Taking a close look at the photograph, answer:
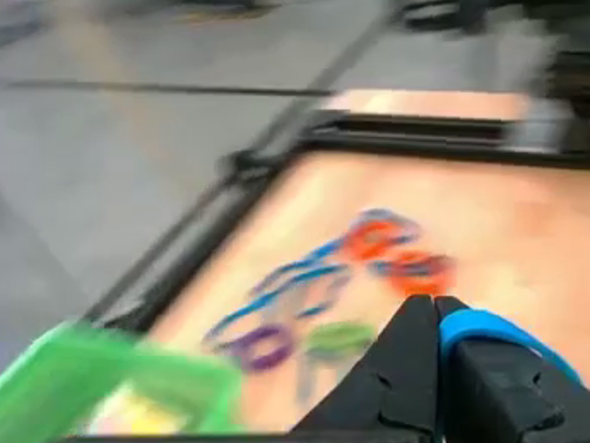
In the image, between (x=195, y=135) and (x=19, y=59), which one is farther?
(x=19, y=59)

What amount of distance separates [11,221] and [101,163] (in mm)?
482

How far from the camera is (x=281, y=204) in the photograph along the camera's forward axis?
2.242 ft

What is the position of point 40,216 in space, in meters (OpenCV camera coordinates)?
(-1.102, -0.024, 2.630)

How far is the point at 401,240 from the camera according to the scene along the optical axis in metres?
0.572

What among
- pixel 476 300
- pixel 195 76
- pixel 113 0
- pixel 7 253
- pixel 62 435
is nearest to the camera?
pixel 62 435

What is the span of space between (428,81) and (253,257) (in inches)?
92.12

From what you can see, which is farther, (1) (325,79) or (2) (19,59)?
(2) (19,59)

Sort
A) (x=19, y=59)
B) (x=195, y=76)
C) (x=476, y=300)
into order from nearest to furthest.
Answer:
(x=476, y=300) → (x=195, y=76) → (x=19, y=59)

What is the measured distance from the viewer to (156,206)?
2.447 m

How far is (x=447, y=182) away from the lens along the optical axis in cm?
63.0

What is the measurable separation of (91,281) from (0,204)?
0.962 metres

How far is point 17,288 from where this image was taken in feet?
7.346

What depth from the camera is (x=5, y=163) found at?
3179 millimetres

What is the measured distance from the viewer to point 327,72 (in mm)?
3083

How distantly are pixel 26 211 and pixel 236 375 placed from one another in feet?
8.978

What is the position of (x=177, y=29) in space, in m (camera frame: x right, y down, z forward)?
(-0.871, -1.452, 4.361)

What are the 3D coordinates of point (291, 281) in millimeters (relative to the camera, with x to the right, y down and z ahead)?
(-1, 60, 569)

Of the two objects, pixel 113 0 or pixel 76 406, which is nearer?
pixel 76 406

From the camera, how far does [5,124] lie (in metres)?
3.642

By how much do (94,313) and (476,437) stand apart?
6.766 ft

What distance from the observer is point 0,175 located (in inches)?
121.01

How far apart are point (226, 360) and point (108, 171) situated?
247.2 cm
